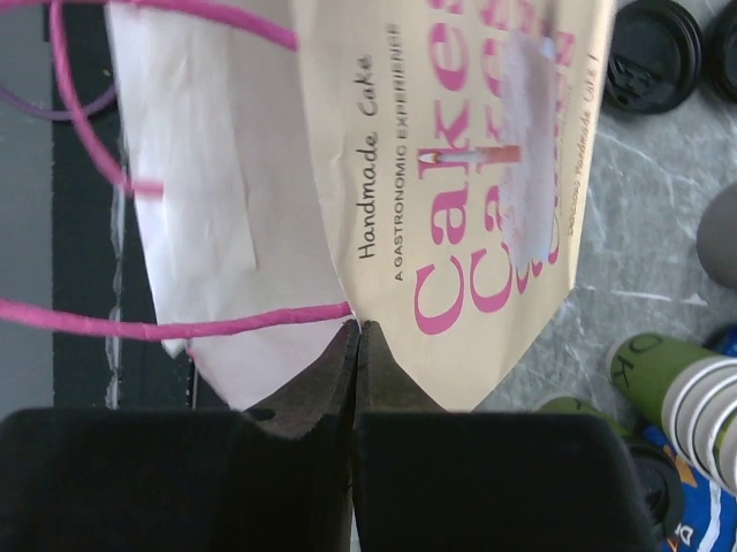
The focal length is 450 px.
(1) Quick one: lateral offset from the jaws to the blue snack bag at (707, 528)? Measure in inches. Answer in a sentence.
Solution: In the left-right direction, the blue snack bag at (707, 528) is displaced from the claw by 11.9 in right.
